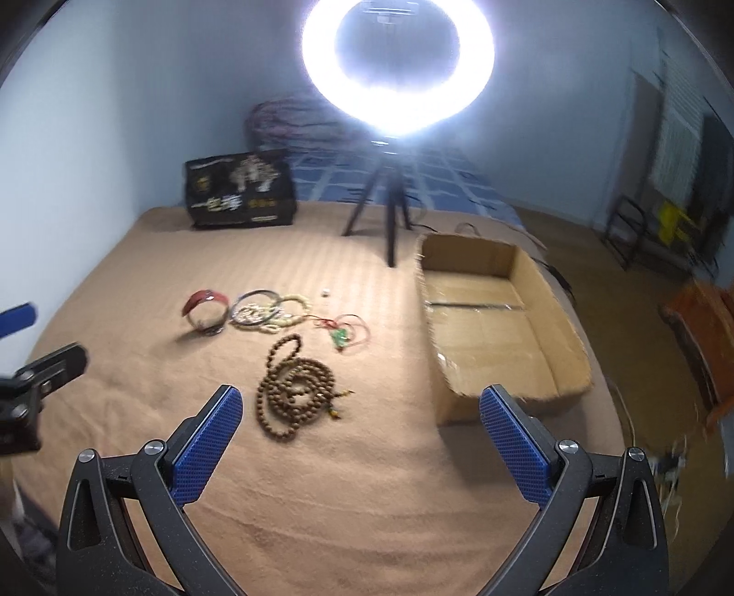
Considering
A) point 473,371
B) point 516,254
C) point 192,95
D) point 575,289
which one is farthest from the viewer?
point 575,289

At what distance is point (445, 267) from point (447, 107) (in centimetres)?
23.3

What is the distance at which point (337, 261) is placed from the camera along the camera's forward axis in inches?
17.19

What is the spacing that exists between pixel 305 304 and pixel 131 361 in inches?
10.49

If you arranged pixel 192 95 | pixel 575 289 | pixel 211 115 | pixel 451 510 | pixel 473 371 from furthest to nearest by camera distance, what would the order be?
pixel 575 289, pixel 211 115, pixel 192 95, pixel 473 371, pixel 451 510

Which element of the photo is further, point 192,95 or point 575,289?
point 575,289

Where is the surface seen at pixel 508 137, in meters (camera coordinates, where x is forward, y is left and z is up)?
(1.252, -0.841, 0.960)

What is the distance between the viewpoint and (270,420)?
252 mm

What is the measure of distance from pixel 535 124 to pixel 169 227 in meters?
1.794

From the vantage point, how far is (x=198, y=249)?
47.3 cm

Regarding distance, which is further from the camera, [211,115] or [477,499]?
[211,115]

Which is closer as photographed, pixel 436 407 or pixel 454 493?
pixel 454 493

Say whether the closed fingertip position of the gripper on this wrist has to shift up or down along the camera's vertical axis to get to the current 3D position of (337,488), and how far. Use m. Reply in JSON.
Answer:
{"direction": "down", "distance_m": 0.122}

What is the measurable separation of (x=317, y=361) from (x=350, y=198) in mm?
458

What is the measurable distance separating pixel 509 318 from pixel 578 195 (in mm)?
1777

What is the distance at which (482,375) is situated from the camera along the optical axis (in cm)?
28.0

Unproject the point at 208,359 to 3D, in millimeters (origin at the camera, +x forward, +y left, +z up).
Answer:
(300, 184, -65)

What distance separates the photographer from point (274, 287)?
0.391 meters

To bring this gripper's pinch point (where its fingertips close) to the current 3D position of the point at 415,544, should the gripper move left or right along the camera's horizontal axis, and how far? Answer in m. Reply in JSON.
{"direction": "right", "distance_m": 0.043}

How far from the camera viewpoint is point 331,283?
1.310 feet

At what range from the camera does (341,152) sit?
953 millimetres

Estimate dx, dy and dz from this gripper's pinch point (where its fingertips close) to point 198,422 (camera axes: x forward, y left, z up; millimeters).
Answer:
(-54, 54, -2)

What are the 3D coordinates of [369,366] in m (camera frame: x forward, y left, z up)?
(0.299, -0.008, -0.066)

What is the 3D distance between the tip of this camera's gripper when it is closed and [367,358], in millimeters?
179

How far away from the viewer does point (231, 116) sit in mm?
830

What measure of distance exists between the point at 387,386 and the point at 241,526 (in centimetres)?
20.3

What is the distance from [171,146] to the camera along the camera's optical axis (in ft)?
1.942
